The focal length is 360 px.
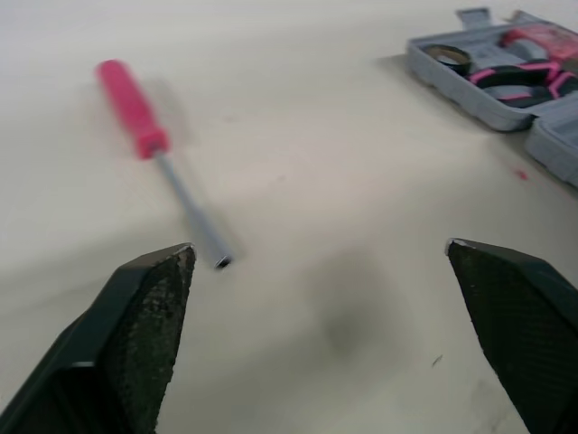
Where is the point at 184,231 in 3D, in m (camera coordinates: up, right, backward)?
(-0.004, -0.047, -0.155)

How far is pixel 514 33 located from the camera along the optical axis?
31.6 cm

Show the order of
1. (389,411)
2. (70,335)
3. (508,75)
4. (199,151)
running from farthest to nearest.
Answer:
1. (508,75)
2. (199,151)
3. (389,411)
4. (70,335)

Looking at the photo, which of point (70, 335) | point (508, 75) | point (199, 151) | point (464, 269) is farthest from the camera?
point (508, 75)

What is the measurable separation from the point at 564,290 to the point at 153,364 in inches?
3.13

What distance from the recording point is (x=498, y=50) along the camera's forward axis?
0.306m

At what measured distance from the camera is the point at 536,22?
0.335 metres

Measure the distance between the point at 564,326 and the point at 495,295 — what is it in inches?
0.77

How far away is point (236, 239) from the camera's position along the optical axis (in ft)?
0.515

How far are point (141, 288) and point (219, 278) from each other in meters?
0.076

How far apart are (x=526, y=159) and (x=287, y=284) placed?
0.172m

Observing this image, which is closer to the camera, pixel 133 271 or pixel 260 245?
pixel 133 271

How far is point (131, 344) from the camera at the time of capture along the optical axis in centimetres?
6.2

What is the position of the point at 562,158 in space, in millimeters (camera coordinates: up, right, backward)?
(37, 153, -200)

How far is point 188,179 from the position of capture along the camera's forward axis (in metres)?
0.180

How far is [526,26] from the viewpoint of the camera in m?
0.325

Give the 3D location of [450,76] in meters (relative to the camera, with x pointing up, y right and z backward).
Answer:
(0.103, 0.110, -0.247)

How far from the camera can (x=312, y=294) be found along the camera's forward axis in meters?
0.142

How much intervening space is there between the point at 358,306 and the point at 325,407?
39 mm

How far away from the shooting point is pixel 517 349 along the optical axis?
0.072 meters

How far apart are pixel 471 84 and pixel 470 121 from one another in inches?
1.00

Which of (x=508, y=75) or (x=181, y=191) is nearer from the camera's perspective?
(x=181, y=191)

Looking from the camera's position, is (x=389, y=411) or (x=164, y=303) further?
(x=389, y=411)
